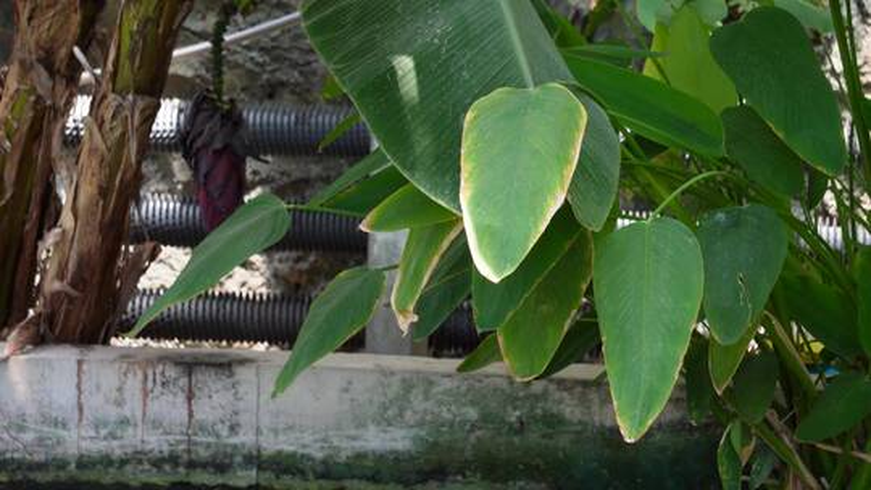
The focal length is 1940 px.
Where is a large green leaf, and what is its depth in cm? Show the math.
Position in the image: (645, 315)
Edge pixels: (633, 440), (655, 218)
Apparent size = √((655 − 633)² + (440 − 218)²) = 223 px
True size ≈ 38.0 cm
Distance = focal length × true size / apparent size = 1940 × 38.0 / 223 = 330.6 cm
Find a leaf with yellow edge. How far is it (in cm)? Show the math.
Position in the image: (516, 171)
Edge pixels: (484, 276), (542, 86)
Apparent size = √((542 − 484)² + (276 − 86)²) = 199 px
True size ≈ 32.0 cm
Distance = focal length × true size / apparent size = 1940 × 32.0 / 199 = 312.0 cm
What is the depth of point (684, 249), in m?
3.336
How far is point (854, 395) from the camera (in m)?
3.883
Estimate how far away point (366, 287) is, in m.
4.251
